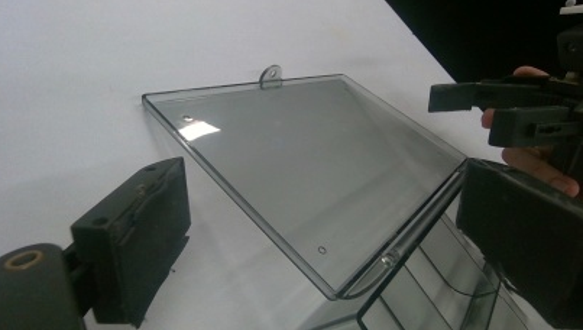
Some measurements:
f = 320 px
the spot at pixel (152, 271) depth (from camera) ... 0.070 m
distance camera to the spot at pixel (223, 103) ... 0.183 m
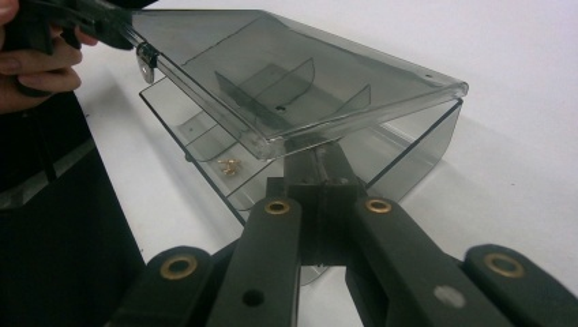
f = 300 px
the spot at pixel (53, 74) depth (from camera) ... 0.270 m
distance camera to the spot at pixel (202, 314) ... 0.052 m
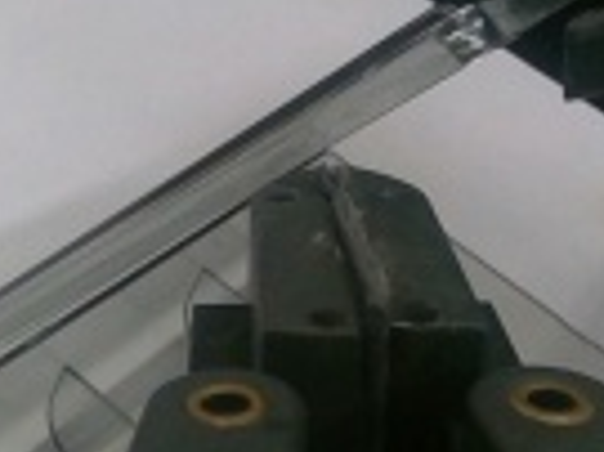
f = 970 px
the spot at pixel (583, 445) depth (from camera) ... 0.071 m
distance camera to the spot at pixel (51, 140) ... 0.320 m
